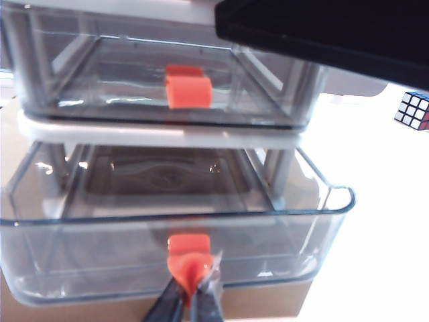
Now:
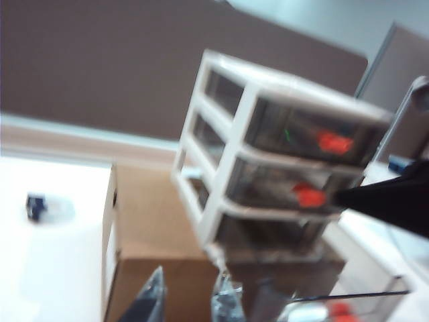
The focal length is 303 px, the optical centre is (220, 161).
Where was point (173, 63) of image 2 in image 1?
out of view
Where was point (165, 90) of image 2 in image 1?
hidden
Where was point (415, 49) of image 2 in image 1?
out of view
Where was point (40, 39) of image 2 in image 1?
out of view
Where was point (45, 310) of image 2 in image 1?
out of view
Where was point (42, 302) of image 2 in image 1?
out of view
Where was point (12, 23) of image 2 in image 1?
out of view
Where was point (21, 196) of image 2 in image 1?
out of view
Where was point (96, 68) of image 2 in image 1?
out of view
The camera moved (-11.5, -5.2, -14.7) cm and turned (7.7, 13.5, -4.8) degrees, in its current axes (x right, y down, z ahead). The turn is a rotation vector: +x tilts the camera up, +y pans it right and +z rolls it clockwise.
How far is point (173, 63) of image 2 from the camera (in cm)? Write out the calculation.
Match in image 1: out of view, so can't triangulate
Depth by eye ≈ 64.9 cm
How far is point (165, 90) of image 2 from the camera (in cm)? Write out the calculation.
Match in image 1: hidden, so can't triangulate
Depth by eye ≈ 66.5 cm
